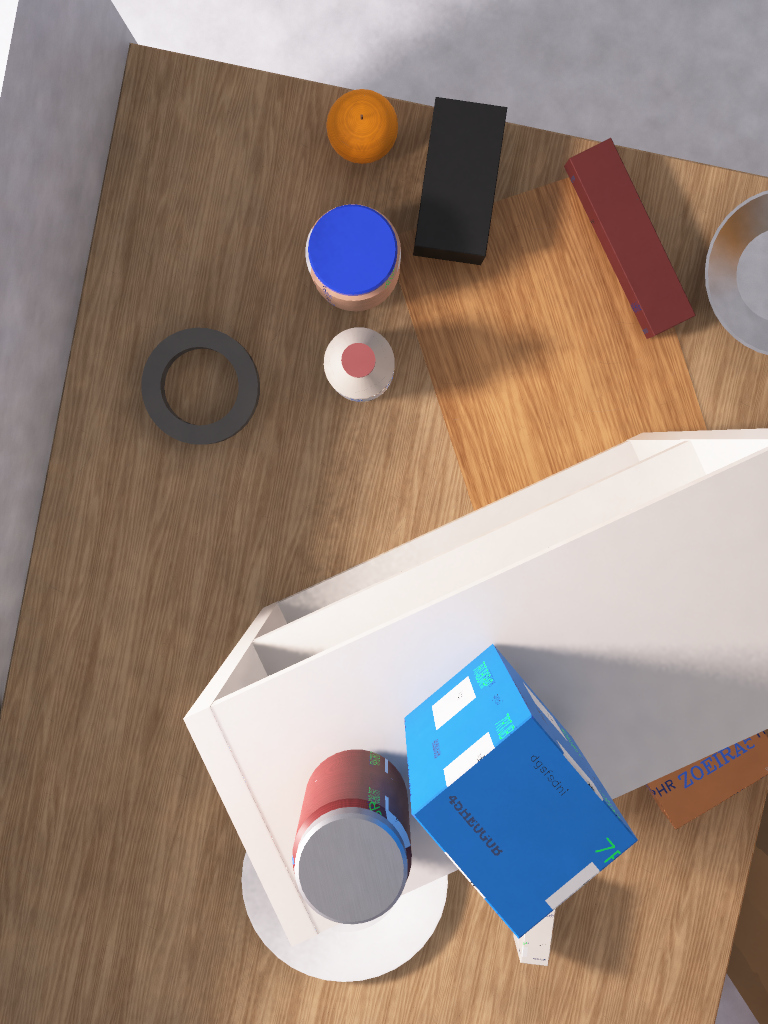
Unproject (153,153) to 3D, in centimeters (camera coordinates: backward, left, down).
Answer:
(-127.5, 22.6, -35.1)

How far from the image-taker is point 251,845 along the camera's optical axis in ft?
2.570

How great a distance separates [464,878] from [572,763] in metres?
0.782

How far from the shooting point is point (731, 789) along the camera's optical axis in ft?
4.079

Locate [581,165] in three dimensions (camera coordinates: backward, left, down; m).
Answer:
(-1.237, -0.188, -0.330)

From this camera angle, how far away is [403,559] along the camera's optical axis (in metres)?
1.278

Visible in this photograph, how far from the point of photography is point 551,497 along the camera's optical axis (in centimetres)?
127.5

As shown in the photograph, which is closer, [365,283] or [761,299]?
[365,283]

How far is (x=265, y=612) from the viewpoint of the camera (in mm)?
1235

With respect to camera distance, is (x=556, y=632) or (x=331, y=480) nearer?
(x=556, y=632)

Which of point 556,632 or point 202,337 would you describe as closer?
point 556,632

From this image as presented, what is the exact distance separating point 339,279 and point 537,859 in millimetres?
693

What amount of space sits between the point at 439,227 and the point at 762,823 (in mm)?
1224

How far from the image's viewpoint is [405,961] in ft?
4.256

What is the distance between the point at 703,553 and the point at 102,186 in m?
0.768

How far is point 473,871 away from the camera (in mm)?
578

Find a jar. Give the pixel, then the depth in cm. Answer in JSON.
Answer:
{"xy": [354, 257], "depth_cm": 115.8}

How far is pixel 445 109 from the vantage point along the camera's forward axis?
3.966ft
